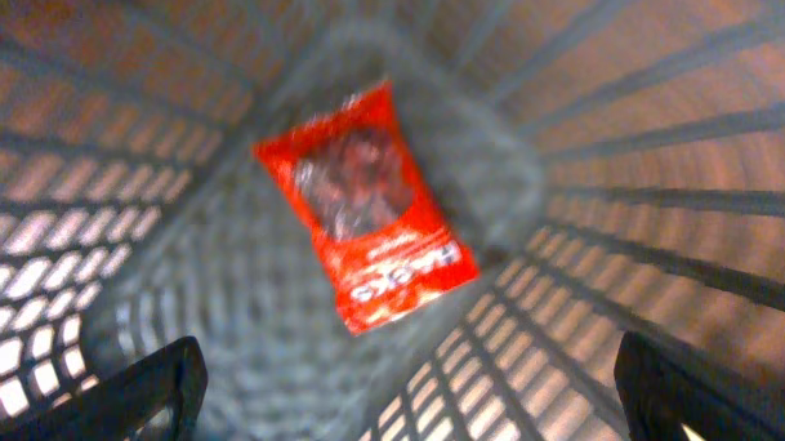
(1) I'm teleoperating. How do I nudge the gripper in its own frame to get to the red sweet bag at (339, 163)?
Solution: Move 5.4 cm left, 3.1 cm down and 21.8 cm forward.
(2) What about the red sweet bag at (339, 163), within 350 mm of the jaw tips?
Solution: yes
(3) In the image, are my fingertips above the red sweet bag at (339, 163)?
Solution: No.
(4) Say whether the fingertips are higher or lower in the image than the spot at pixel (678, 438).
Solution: In the image, the fingertips appear higher than the spot at pixel (678, 438).
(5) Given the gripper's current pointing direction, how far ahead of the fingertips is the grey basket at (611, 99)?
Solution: 14.0 cm ahead.
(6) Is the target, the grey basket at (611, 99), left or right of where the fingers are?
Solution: That's right.
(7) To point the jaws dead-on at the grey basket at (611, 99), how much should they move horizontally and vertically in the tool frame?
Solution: The alignment correction needed for the grey basket at (611, 99) in the end effector's frame is 9.9 cm right and 3.0 cm up.
